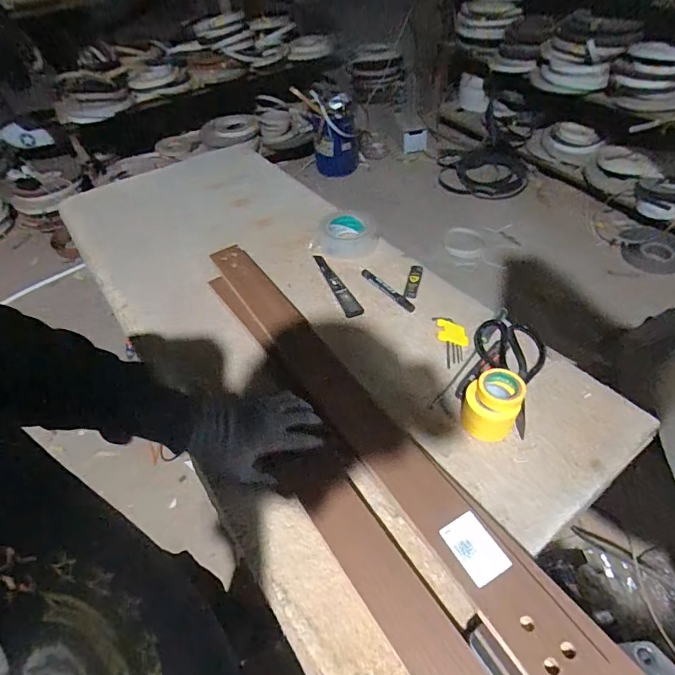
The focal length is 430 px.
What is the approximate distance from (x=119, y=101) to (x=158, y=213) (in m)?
1.276

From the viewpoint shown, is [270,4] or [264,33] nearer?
[264,33]

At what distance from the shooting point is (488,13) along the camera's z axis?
219.9cm

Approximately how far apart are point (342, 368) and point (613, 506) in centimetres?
129.8

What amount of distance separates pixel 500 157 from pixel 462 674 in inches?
102.47

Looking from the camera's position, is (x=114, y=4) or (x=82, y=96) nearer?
(x=114, y=4)

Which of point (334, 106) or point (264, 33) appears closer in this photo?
point (264, 33)

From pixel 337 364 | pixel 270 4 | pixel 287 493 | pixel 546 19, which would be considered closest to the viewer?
pixel 287 493

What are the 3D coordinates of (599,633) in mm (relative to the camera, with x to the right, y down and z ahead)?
(229, 260, 381)

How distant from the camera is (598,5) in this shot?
183.3cm

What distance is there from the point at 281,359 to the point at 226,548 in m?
1.112

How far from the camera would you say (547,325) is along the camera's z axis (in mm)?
2156

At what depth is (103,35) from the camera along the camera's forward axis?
6.026 ft

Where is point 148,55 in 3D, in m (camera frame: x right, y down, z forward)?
(-0.868, -1.295, 1.994)

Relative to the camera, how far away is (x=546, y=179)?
239.6 cm

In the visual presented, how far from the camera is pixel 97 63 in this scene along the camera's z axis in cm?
209.4

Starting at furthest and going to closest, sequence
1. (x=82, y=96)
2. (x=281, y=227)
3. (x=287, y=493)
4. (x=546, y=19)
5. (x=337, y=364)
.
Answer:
(x=546, y=19) > (x=82, y=96) > (x=281, y=227) > (x=337, y=364) > (x=287, y=493)

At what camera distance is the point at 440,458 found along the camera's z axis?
1.783ft

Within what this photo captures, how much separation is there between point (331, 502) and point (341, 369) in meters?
0.172

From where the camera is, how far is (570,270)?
7.135 ft

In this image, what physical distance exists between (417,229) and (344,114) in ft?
2.972

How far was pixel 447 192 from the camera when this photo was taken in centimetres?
271.2

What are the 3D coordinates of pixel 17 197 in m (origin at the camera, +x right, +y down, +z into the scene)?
(-1.602, -0.698, 2.173)
